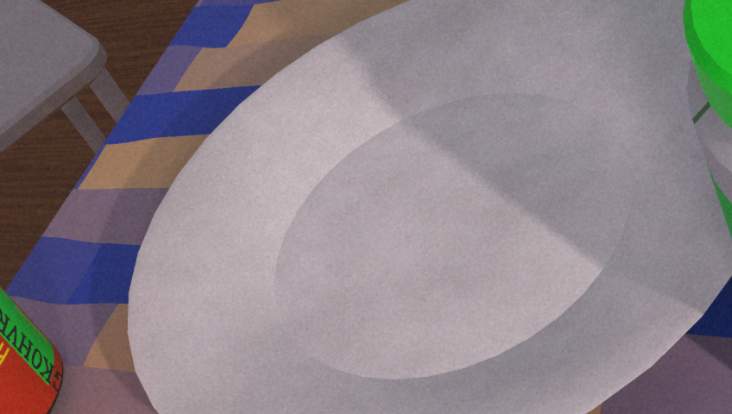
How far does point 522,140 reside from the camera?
390 millimetres

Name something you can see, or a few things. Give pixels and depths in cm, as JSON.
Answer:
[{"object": "plate", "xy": [438, 221], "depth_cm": 38.0}]

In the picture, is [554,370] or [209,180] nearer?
[554,370]

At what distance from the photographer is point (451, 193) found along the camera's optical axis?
0.39 m

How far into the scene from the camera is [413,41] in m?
0.43

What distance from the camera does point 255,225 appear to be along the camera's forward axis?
1.338 ft

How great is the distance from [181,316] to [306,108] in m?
0.09

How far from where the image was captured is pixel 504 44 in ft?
1.36

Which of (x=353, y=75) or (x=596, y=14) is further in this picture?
(x=353, y=75)

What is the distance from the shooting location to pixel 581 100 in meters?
0.39

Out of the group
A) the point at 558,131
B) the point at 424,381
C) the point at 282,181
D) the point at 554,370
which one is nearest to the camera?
the point at 554,370

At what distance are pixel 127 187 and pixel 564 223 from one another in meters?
0.18

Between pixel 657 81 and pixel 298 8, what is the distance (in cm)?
17.7

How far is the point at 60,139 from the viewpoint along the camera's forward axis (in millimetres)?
2343

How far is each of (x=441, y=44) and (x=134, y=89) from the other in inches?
78.35

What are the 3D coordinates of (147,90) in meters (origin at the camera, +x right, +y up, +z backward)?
(-0.086, 0.046, -0.508)

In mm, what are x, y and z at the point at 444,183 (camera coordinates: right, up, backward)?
(24, 7, -391)

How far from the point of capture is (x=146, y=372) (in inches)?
14.34
